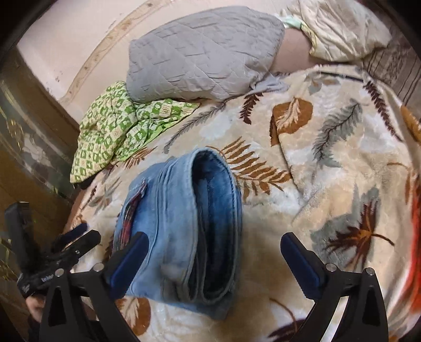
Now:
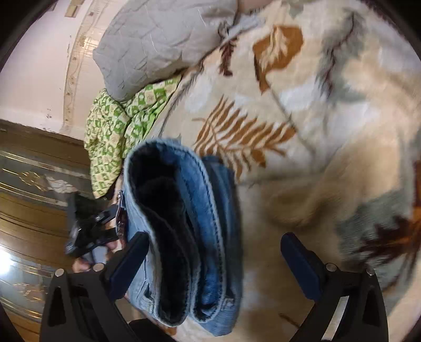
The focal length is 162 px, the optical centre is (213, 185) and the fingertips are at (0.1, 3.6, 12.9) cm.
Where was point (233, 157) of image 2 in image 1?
[243, 183]
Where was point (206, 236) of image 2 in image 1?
[219, 233]
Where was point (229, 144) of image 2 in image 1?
[240, 174]
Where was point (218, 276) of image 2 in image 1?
[229, 267]
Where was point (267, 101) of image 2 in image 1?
[274, 152]
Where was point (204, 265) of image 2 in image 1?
[211, 257]
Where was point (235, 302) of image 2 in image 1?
[235, 290]
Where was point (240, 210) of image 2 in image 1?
[242, 220]
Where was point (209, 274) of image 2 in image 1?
[217, 265]
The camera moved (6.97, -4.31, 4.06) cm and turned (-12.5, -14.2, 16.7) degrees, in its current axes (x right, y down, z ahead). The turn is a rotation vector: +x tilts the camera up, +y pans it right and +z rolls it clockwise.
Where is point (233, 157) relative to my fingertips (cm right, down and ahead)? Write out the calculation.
In image 1: (243, 183)
Lens distortion: small
With the camera's turn undone = (243, 183) rotated by (12.5, 14.2, -16.7) degrees = (281, 130)
Parallax in x = 281 - 233 = 48 px
Pixels from centre = 281 - 213 = 68 px
Depth = (focal length × move right - pixels from centre × move ahead) / parallax = (162 × 6.97 - 68 × 4.06) / 48 = (1129.14 - 276.08) / 48 = 853.06 / 48 = 17.8 cm
Right of the camera = (x - centre x) × depth / focal length = (233 - 213) × 17.8 / 162 = 2.2 cm
Down from the camera = (y - centre y) × depth / focal length = (157 - 185) × 17.8 / 162 = -3.1 cm
Offset = (right, down, depth) - fingertips = (2.2, -3.1, 17.8) - (0.1, 3.6, 12.9) = (2.1, -6.7, 4.9) cm
Is that point where the fingertips would close? no
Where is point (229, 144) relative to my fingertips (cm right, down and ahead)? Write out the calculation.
In image 1: (240, 174)
Lens distortion: small
With the camera's turn undone = (240, 174) rotated by (12.5, 14.2, -16.7) degrees = (275, 121)
Parallax in x = 275 - 229 = 46 px
Pixels from centre = 275 - 213 = 62 px
Depth = (focal length × move right - pixels from centre × move ahead) / parallax = (162 × 6.97 - 62 × 4.06) / 46 = (1129.14 - 251.72) / 46 = 877.42 / 46 = 19.1 cm
Right of the camera ≈ 2.0 cm
Down from the camera ≈ -5.0 cm
Offset = (right, down, depth) - fingertips = (2.0, -5.0, 19.1) - (0.1, 3.6, 12.9) = (1.9, -8.6, 6.2) cm
Is that point where the fingertips would close? no
